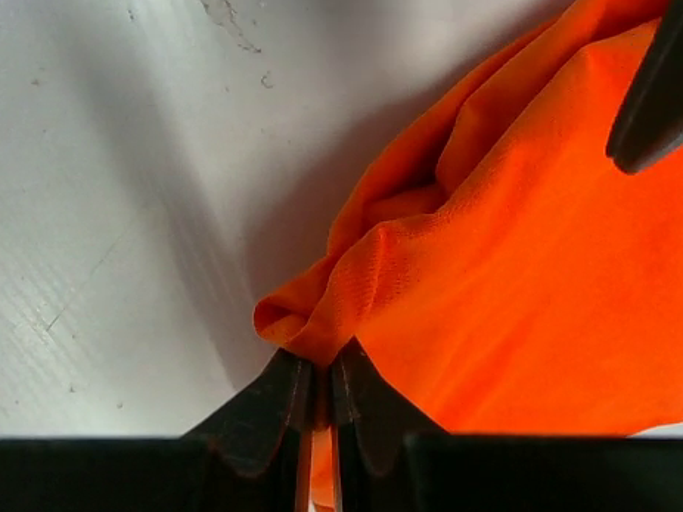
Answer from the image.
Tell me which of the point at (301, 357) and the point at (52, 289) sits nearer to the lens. Should be the point at (301, 357).
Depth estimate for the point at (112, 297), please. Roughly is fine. 17 cm.
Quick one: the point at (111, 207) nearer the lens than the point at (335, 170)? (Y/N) Y
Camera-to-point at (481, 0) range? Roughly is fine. Looks like 17 cm.
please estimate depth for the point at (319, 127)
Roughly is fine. The camera is 17 cm from the point at (319, 127).
